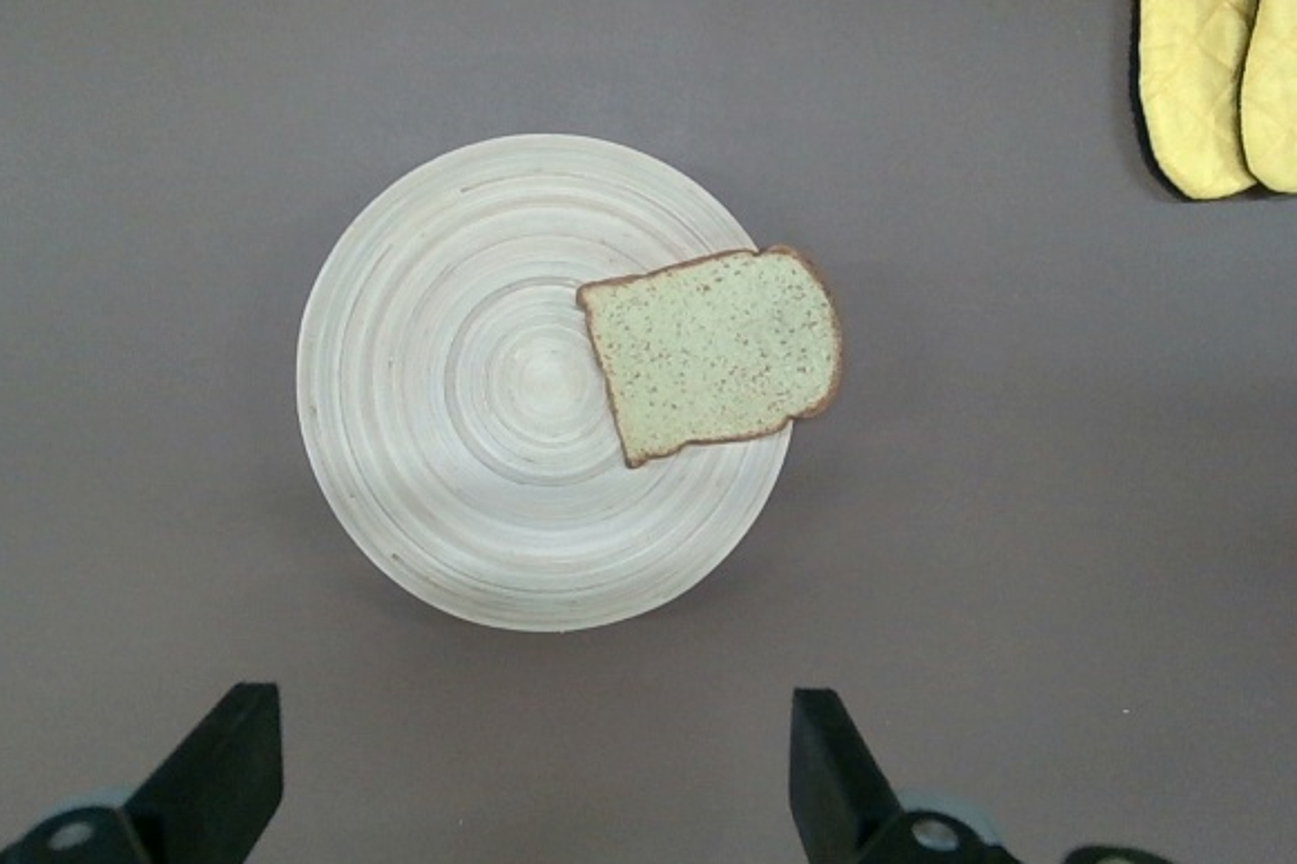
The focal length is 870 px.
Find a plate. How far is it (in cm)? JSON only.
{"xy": [443, 394], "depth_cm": 54.0}
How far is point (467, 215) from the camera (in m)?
0.515
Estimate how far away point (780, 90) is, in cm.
53.4
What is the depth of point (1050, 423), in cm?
55.6
